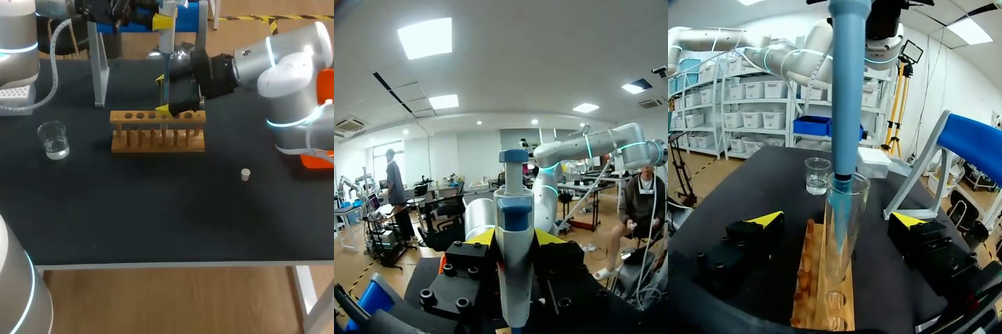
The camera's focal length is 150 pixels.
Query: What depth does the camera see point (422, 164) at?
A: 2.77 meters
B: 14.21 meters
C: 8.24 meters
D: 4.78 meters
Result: D
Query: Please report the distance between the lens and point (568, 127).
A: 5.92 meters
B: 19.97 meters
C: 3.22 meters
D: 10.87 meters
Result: A
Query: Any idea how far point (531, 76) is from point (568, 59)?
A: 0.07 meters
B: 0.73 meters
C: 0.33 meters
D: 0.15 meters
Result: B
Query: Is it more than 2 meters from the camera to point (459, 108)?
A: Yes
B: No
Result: A
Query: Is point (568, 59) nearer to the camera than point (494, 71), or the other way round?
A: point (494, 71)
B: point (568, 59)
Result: B
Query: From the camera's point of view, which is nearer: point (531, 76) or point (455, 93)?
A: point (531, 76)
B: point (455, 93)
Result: A
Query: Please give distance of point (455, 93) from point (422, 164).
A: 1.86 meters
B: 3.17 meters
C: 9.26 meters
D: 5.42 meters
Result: B
